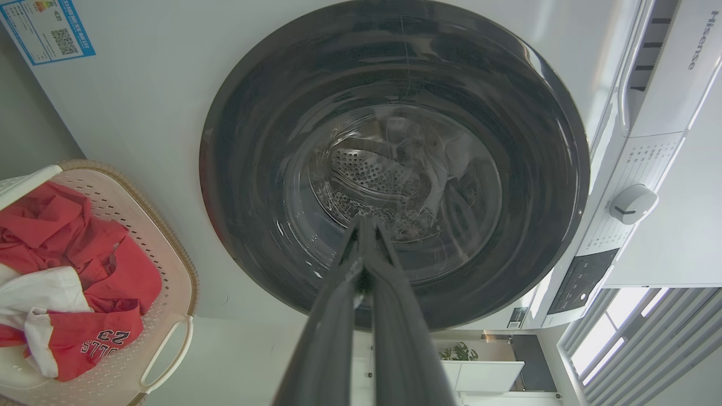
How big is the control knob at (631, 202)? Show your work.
Real size: about 4.7 cm
Endpoints: (621, 191), (644, 216)
Size in the image = sqrt((644 - 621)^2 + (216 - 191)^2) = 34 px
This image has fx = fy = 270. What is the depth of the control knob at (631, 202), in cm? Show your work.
Depth = focal length * real size / size in the image = 270 * 4.7 / 34 = 37.3 cm
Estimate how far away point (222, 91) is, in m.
0.29
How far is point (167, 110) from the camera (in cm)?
32.3
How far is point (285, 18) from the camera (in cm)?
26.4
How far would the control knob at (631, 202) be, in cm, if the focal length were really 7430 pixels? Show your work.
Depth = focal length * real size / size in the image = 7430 * 4.7 / 34 = 1027.1 cm
